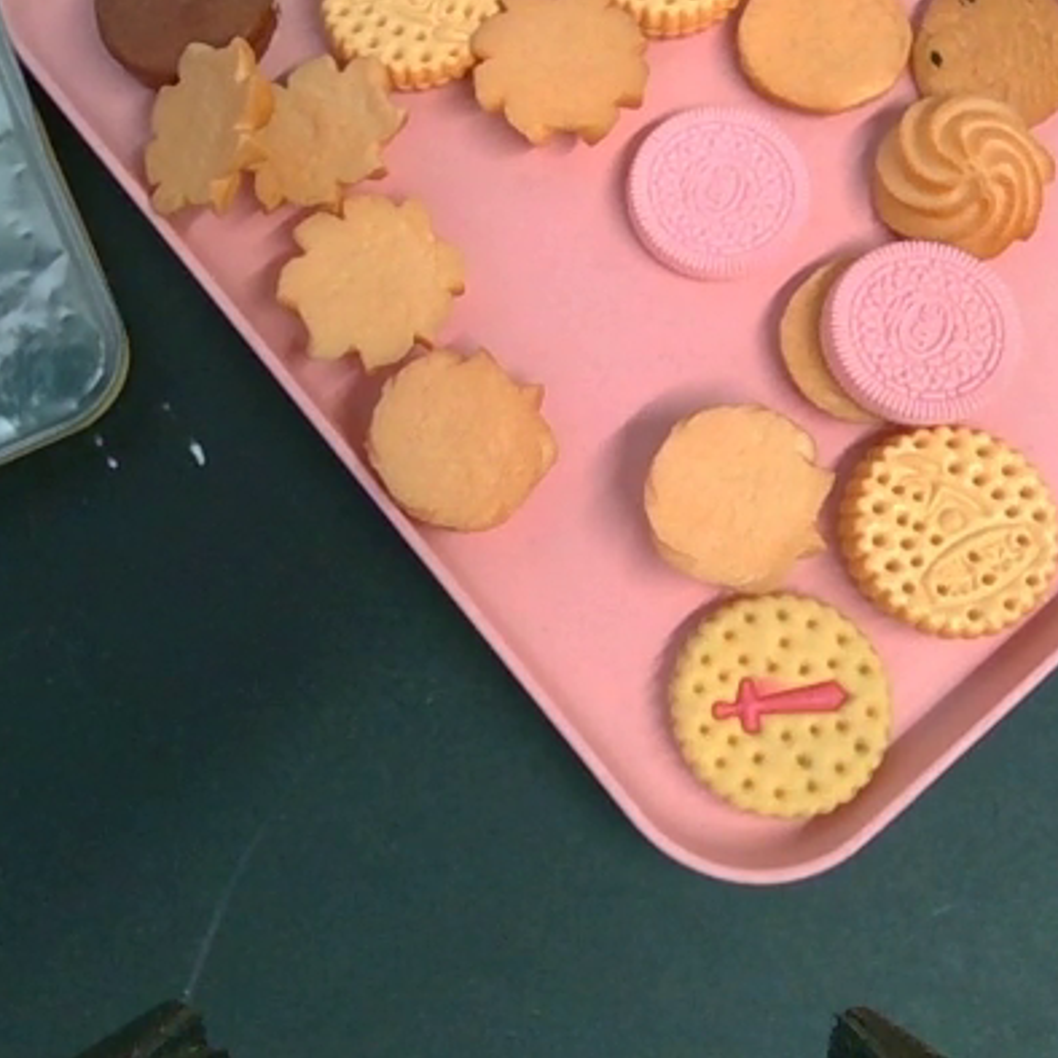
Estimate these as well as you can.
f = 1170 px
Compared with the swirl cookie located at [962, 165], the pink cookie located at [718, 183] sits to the left in the photo.
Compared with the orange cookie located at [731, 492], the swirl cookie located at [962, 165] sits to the right in the photo.
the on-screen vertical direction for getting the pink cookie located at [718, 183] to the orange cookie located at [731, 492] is down
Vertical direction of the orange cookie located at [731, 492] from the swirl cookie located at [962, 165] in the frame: down
